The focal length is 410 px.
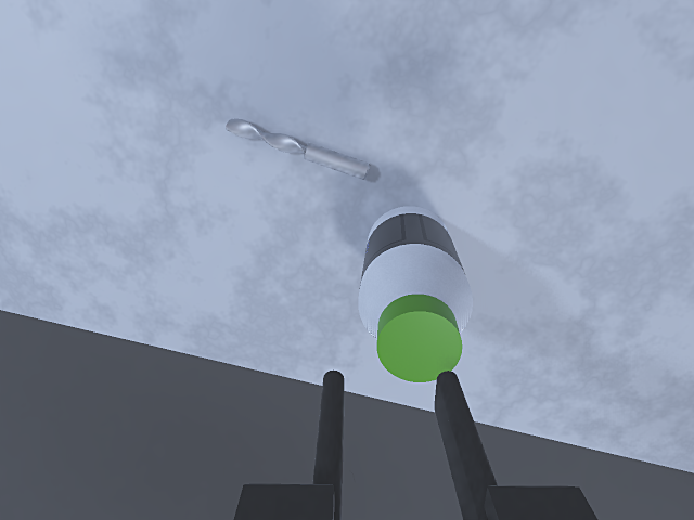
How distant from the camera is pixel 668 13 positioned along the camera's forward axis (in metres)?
0.19

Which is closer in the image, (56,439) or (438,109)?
(438,109)

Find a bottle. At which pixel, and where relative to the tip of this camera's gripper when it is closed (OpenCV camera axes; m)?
(414,295), offset (0.014, -0.021, 0.043)

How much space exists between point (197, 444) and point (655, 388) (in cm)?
32.3

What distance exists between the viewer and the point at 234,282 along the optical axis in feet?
0.86

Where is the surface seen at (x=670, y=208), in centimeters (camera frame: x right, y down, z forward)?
(17.1, -2.7, 21.9)

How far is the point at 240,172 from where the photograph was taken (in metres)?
0.23

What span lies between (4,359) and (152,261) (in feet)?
0.51

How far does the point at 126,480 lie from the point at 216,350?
16.7cm

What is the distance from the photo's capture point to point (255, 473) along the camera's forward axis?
32.8 cm

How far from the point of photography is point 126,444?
0.33 meters

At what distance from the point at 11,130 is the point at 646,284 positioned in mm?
376

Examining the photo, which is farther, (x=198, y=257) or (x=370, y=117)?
(x=198, y=257)

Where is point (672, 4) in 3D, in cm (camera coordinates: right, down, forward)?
(14.6, -11.5, 18.5)

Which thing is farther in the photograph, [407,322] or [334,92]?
[334,92]

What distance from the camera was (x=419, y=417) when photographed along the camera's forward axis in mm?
290

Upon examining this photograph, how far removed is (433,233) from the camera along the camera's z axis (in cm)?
19.3

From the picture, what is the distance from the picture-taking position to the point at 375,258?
0.18 meters
